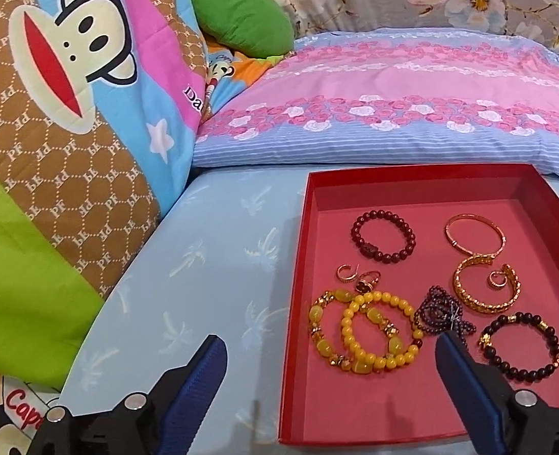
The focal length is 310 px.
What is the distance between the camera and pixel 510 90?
0.432 m

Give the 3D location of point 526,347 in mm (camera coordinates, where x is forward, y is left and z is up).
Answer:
(163, -178, -87)

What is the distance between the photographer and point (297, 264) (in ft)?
0.724

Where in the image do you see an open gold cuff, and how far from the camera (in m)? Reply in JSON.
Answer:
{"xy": [486, 287], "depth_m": 0.212}

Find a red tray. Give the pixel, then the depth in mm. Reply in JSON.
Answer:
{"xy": [295, 326], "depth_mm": 192}

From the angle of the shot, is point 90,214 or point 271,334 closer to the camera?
point 271,334

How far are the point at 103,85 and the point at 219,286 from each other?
0.271 m

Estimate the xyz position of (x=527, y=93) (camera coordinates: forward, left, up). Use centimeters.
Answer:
(42.0, -45.6, 27.2)

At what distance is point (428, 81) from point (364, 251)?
42.0cm

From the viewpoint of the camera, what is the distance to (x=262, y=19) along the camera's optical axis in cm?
71.3

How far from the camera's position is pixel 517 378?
14.8cm

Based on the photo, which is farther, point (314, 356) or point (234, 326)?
point (234, 326)

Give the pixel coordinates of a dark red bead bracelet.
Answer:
(383, 242)

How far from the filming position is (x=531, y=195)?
24.5 cm

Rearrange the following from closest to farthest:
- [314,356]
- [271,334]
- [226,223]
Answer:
[314,356] → [271,334] → [226,223]

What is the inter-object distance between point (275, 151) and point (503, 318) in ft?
1.081

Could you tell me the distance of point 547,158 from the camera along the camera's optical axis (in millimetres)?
271

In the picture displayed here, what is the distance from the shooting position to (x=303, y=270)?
234mm

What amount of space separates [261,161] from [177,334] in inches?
10.13

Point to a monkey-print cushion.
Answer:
(48, 97)

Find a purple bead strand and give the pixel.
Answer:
[440,313]

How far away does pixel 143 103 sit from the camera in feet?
1.213

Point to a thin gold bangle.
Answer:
(475, 232)
